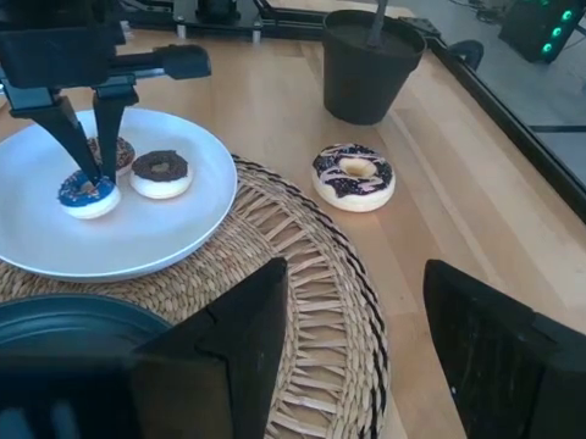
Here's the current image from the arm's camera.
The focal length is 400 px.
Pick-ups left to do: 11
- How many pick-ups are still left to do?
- There are 11 pick-ups left to do.
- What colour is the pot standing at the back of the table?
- The pot is black.
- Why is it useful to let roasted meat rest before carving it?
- Resting helps the meat hold on to its juices when it is cut.
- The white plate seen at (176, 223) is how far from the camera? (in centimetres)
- approx. 33.2 cm
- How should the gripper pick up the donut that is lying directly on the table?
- Close the fingers gently around its outer sides and lift it straight up.
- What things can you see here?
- Toy donuts, plates, a woven mat, a pot, robot grippers
